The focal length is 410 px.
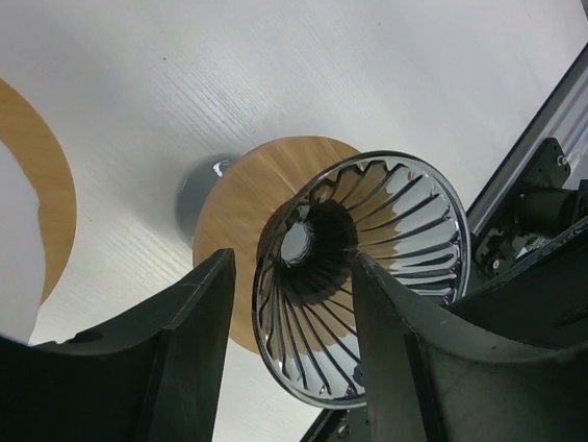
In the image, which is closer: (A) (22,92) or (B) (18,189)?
(B) (18,189)

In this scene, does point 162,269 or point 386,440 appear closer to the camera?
point 386,440

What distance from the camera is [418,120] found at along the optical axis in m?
0.42

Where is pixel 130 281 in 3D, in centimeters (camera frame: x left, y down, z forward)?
(12.5, 4.7, 31.1)

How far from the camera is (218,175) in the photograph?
32.9 centimetres

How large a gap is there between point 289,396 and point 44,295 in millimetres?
305

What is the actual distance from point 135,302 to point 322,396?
0.659ft

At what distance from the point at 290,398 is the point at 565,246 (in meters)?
0.32

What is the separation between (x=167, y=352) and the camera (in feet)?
0.24

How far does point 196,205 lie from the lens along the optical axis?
32.4cm

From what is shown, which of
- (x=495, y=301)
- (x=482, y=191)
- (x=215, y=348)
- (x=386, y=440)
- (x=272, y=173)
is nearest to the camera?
(x=386, y=440)

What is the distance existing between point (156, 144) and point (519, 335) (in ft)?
0.85

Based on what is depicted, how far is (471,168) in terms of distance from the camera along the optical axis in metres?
0.47

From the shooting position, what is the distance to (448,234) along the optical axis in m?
0.20

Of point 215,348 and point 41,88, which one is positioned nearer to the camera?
point 215,348

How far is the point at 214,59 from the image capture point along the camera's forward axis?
1.021ft

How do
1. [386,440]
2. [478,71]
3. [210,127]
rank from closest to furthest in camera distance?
[386,440] → [210,127] → [478,71]

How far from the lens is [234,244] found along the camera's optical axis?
0.634 feet

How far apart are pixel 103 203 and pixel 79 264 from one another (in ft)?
0.15

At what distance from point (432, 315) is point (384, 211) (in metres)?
0.13

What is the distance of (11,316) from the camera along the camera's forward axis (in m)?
0.09

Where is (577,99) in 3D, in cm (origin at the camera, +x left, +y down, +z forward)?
(-38.1, -16.3, 54.2)

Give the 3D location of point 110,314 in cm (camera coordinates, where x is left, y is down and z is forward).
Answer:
(13.9, 7.1, 30.7)
